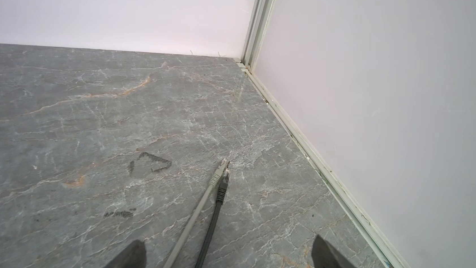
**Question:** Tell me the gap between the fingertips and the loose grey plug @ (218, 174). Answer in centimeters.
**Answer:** 14.2 cm.

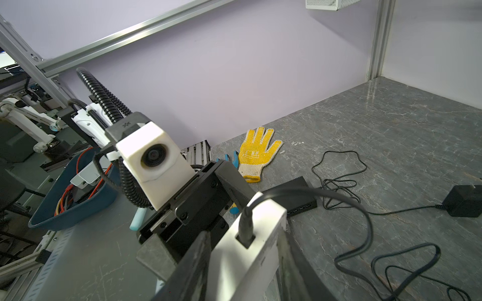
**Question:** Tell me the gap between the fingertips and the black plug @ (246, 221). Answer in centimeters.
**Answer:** 1.2 cm.

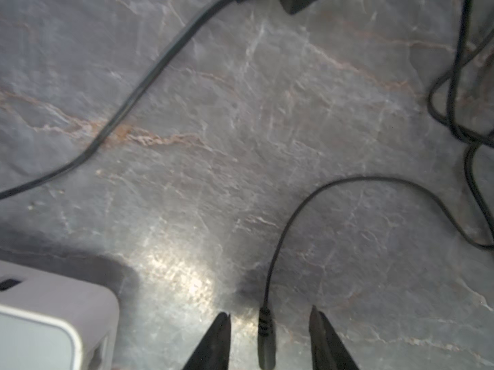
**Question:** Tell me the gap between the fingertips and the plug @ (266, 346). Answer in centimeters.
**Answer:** 1.9 cm.

